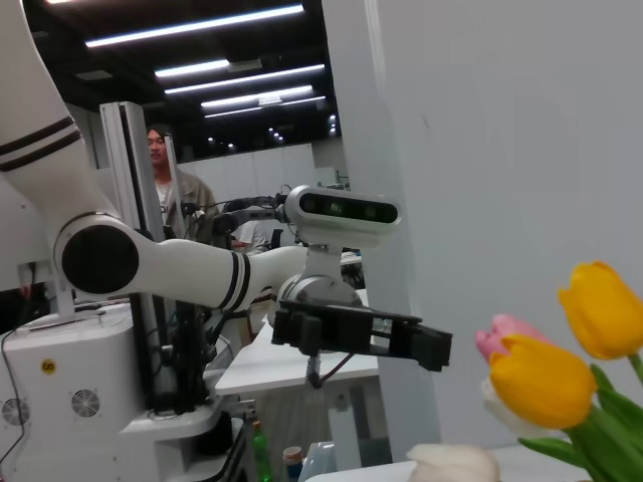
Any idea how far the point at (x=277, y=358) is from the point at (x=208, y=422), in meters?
Around 0.269 meters, point to point.

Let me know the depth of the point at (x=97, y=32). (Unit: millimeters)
It's 5277 millimeters away.

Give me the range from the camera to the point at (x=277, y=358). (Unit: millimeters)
1885 millimeters.

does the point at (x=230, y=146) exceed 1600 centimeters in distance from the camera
no

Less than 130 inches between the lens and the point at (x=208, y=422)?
yes

